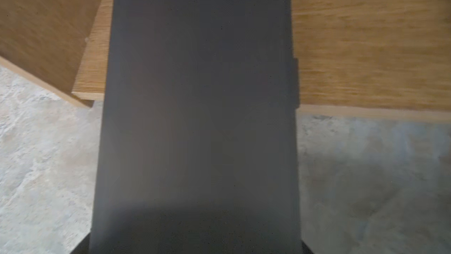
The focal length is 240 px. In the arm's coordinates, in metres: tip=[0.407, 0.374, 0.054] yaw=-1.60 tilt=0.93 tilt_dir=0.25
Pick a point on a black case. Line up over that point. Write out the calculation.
Black case: at (198, 65)
Going straight down, the gripper lands at: (225, 234)
Offset right in the image ≈ 0.007 m (measured parallel to the ground, though from here the point appears left of the landing spot)
Offset up in the image ≈ 0.056 m
Image right, in the arm's axes = (cos(yaw), sin(yaw)) = (cos(-1.60), sin(-1.60)) = (-0.029, -1.000)
Image up, in the arm's axes = (-sin(yaw), cos(yaw)) = (1.000, -0.029)
Move = offset right × image right + offset up × image up = 0.007 × (-0.029, -1.000) + 0.056 × (1.000, -0.029) = (0.056, -0.009) m
Goal = tip + move = (0.407, 0.374) + (0.056, -0.009) = (0.463, 0.365) m
Distance to move = √(0.056² + (-0.009)²) = 0.057 m
Lined up before moving (within 0.02 m)? 0.057 ≥ 0.02, so no
